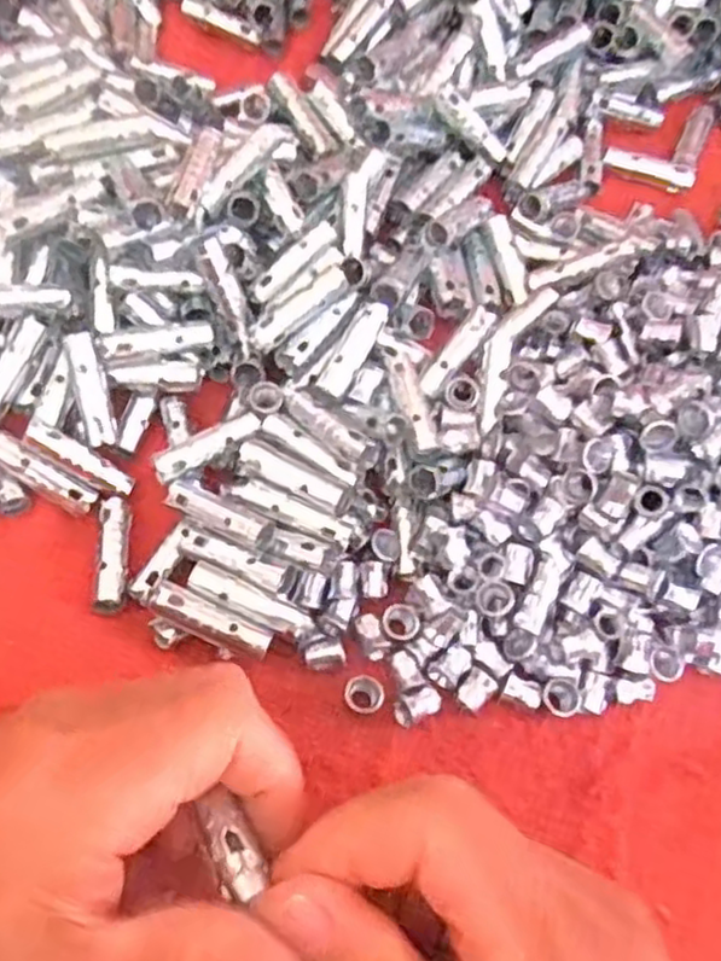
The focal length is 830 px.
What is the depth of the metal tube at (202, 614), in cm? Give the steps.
Edge pixels: (151, 593), (265, 652)
Actual size ~ 4.0 cm
Size in the image = sqrt((265 - 151)**2 + (652 - 593)**2) = 128 px
Depth = focal length * actual size / size in the image = 830 * 4.0 / 128 = 25.9 cm
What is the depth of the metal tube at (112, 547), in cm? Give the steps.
Edge pixels: (116, 496), (109, 613)
Actual size ~ 3.9 cm
Size in the image = sqrt((116 - 109)**2 + (613 - 496)**2) = 117 px
Depth = focal length * actual size / size in the image = 830 * 3.9 / 117 = 27.7 cm
